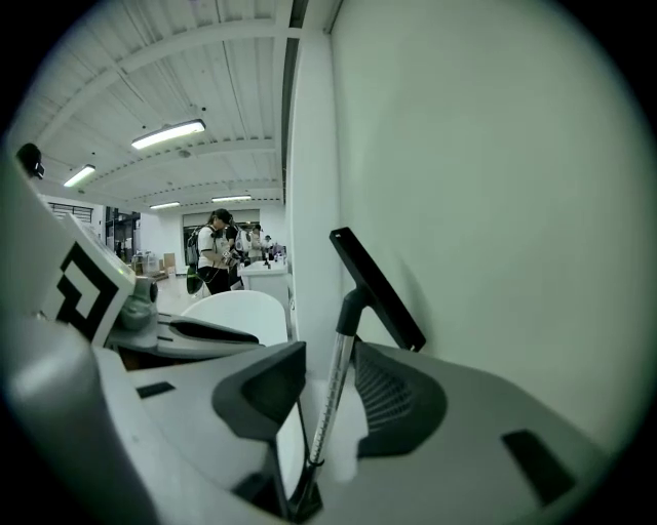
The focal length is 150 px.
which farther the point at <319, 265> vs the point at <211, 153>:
point at <211, 153>
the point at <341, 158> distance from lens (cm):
53.3
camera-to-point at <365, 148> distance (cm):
36.6
